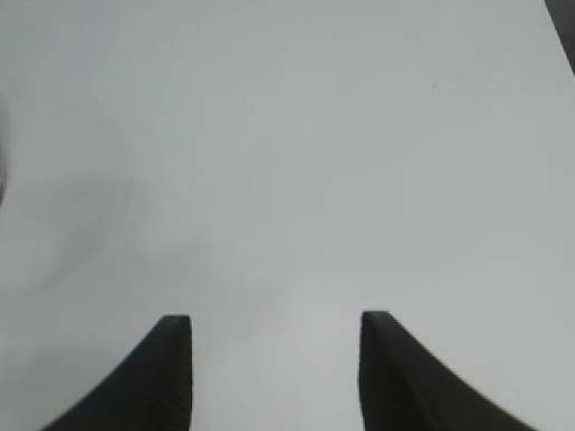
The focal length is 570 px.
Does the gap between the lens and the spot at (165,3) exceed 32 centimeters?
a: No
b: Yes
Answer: b
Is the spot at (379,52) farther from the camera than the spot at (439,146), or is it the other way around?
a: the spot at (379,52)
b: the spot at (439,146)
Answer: a
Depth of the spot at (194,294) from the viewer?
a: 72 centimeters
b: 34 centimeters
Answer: b
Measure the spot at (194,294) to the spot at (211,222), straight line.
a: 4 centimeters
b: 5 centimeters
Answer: b
